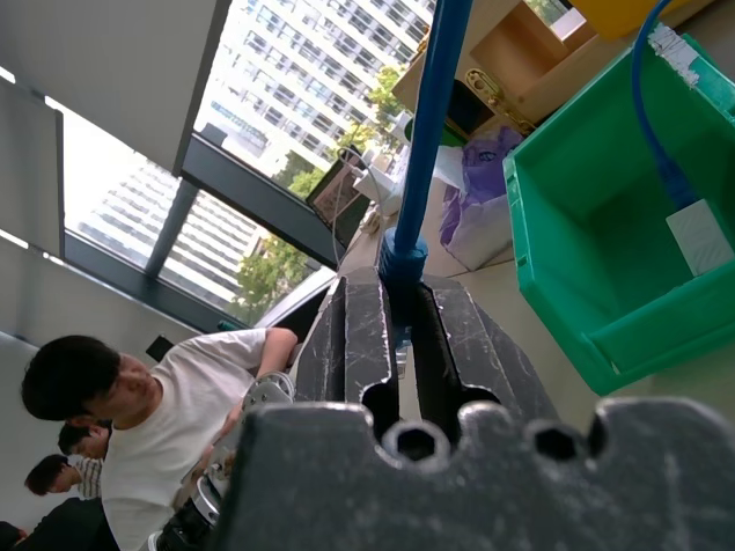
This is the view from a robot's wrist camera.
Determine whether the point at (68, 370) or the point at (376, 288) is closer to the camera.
The point at (376, 288), by the look of it.
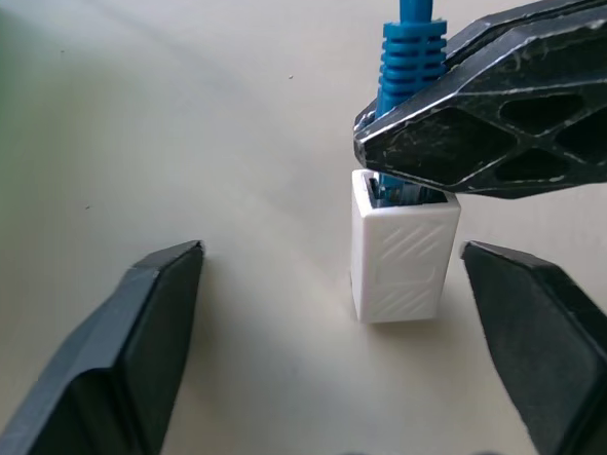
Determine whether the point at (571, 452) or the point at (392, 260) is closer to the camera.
The point at (571, 452), by the look of it.
